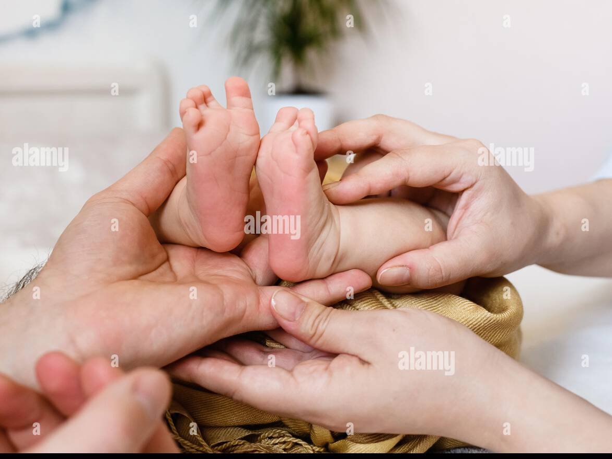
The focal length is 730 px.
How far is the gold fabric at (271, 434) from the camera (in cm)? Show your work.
Edge pixels: (172, 391), (519, 356)
Actual size ≈ 16.1 cm
Size in pixels = √((519 - 172)² + (391 - 356)²) = 349 px
Distance from the camera = focal length · actual size / size in pixels = 730 · 16.1 / 349 = 33.7 cm
